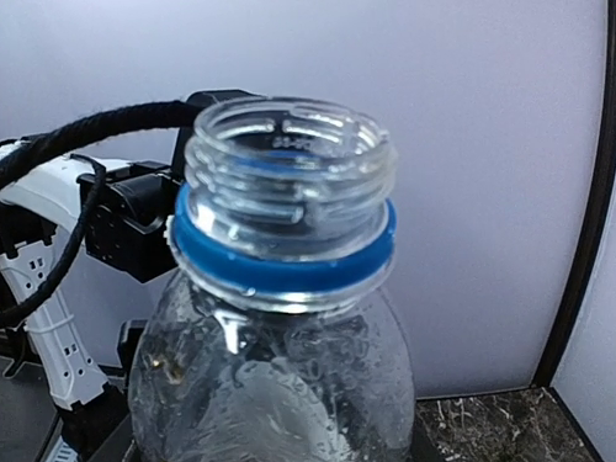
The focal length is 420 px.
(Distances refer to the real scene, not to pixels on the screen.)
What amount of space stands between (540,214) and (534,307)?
0.176m

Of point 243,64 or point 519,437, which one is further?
point 519,437

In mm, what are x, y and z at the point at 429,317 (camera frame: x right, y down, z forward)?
(201, 143, 671)

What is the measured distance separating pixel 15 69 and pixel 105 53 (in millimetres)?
158

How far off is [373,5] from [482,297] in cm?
48.4

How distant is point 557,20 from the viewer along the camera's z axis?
51.2 centimetres

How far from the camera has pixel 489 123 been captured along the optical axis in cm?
56.4

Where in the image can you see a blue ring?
(281, 267)

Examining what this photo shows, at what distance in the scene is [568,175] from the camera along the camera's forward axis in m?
0.601

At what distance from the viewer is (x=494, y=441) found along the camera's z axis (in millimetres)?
576

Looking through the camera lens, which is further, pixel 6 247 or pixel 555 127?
pixel 555 127

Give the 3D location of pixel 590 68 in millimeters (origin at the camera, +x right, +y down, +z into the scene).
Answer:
(461, -249, 541)

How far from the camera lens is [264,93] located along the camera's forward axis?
0.534m

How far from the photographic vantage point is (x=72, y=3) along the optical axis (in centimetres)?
46.5

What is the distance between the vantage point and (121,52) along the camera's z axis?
0.499m

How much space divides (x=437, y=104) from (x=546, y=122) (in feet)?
0.624

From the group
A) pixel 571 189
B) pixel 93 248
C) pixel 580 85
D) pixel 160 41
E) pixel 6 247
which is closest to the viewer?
pixel 93 248

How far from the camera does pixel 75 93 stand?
514mm
